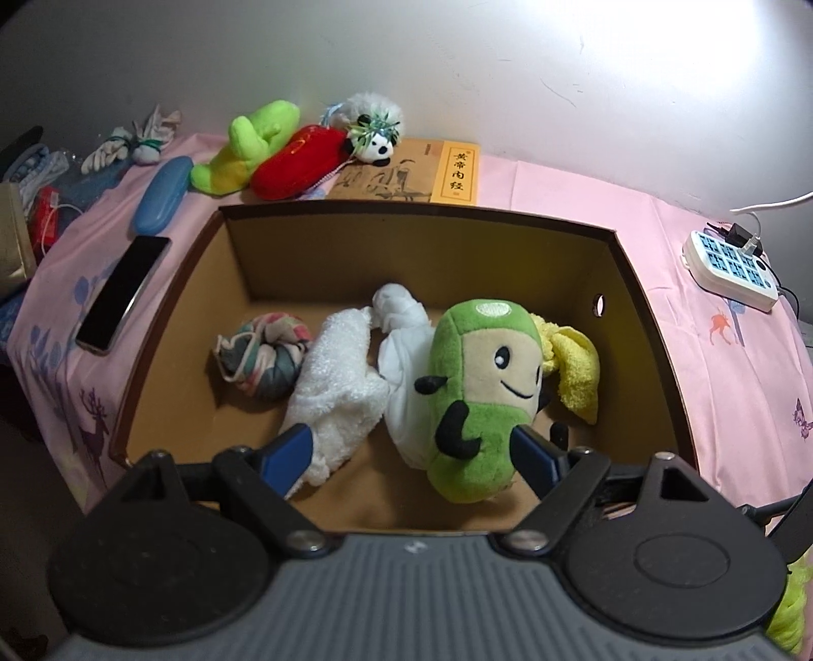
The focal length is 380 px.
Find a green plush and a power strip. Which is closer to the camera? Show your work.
Green plush: pixel (483, 382), depth ≈ 21.4 cm
Power strip: pixel (718, 267), depth ≈ 38.1 cm
Comparison: 21.4 < 38.1
Closer: green plush
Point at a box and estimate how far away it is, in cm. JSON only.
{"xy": [311, 260], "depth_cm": 30.2}
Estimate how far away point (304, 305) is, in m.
0.340
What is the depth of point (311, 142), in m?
0.438
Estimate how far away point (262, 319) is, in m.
0.278
